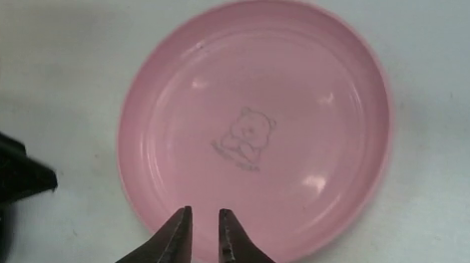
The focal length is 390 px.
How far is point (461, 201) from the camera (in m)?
0.24
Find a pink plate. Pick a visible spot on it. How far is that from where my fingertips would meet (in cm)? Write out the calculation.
Where the fingertips would meet: pixel (204, 218), depth ≈ 14.9 cm
Pink plate: pixel (255, 121), depth ≈ 29.5 cm
Ahead = object depth - fingertip depth = 29.5 - 14.9 = 14.6 cm
Right of the fingertips ≈ 3.3 cm
Down from the fingertips ≈ -5.8 cm
Straight-line distance = √(ahead² + right² + down²) = √(14.6² + 3.3² + (-5.8)²) = 16.1 cm
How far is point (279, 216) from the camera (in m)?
0.27
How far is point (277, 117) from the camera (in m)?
0.29
